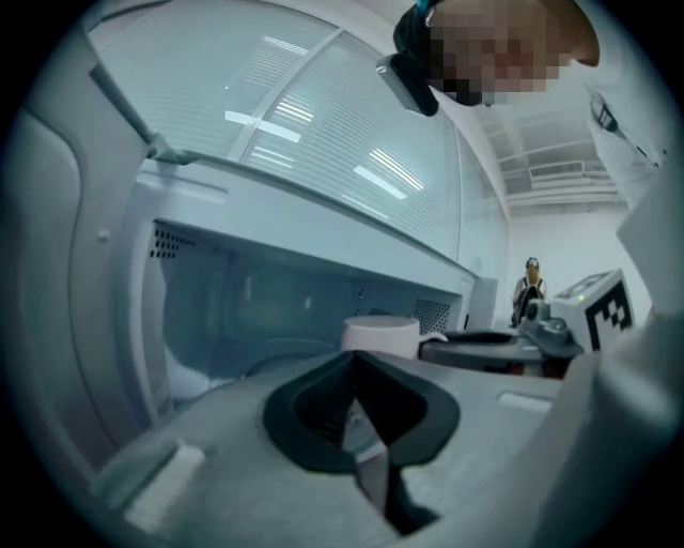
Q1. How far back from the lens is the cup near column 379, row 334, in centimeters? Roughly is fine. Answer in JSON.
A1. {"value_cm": 13}

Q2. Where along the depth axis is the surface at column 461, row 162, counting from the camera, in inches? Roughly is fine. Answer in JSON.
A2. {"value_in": 40}

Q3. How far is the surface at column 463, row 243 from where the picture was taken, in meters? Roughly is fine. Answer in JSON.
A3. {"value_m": 1.00}

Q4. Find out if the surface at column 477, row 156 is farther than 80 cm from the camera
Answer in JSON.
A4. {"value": true}

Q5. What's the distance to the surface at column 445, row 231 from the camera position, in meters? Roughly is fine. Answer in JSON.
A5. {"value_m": 0.86}

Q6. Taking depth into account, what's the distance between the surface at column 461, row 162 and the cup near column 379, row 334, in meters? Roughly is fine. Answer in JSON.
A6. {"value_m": 1.64}

